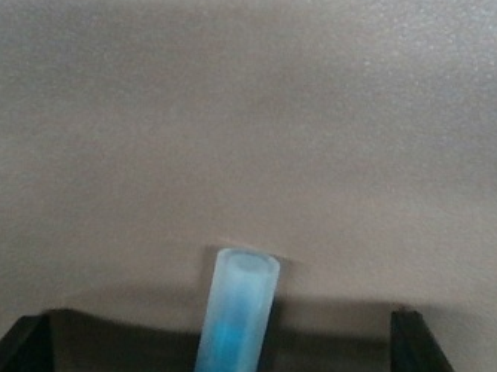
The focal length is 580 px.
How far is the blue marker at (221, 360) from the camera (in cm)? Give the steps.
Actual size ≈ 1.5 cm
Edges: (199, 356), (257, 368)
Apparent size = √((257 - 199)² + (368 - 356)²) = 59 px
Distance from the camera = focal length · actual size / apparent size = 580 · 1.5 / 59 = 14.7 cm
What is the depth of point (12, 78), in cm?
13.6
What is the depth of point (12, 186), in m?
0.141
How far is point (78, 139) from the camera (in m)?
0.139
